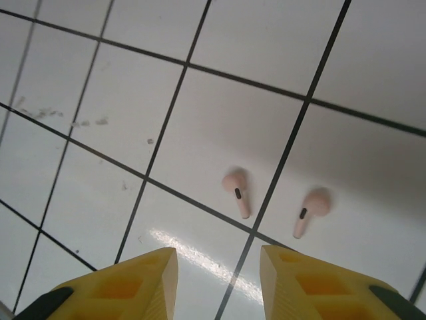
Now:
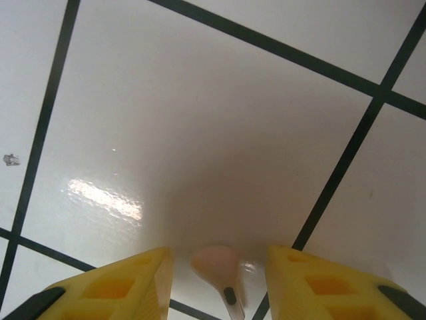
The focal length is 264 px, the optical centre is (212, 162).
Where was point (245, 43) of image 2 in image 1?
[246, 84]
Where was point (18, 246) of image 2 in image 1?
[147, 183]
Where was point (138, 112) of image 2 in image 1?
[203, 116]
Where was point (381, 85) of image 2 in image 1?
[307, 96]
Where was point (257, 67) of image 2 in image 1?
[252, 93]
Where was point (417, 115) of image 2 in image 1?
[326, 107]
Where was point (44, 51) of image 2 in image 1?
[169, 95]
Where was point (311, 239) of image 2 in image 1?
[282, 173]
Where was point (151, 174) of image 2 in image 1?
[207, 143]
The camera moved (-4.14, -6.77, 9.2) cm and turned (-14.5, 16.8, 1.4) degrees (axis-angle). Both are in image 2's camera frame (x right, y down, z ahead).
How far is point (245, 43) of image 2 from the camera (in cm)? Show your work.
Match in image 1: (246, 84)
Lens distortion: small
Without the rotation = (246, 84) rotated by (14.5, -16.8, -1.4) degrees = (164, 2)
Disparity in x = 164 - 245 = -81 px
Pixels from centre = 164 - 212 = -48 px
Depth = (focal length * move right - pixels from centre * move ahead) / disparity = (264 * (-4.14) - (-48) * 9.2) / (-81) = (-1092.96 - (-441.6)) / (-81) = -651.36 / (-81) = 8.0 cm
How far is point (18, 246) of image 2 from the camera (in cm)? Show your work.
Match in image 1: (147, 183)
Lens distortion: small
Without the rotation = (147, 183) rotated by (14.5, -16.8, -1.4) degrees = (54, 116)
Disparity in y = 116 - 246 = -130 px
Pixels from centre = 116 - 162 = -46 px
Depth = (focal length * move down - pixels from centre * move ahead) / disparity = (264 * (-6.77) - (-46) * 9.2) / (-130) = (-1787.28 - (-423.2)) / (-130) = -1364.08 / (-130) = 10.5 cm
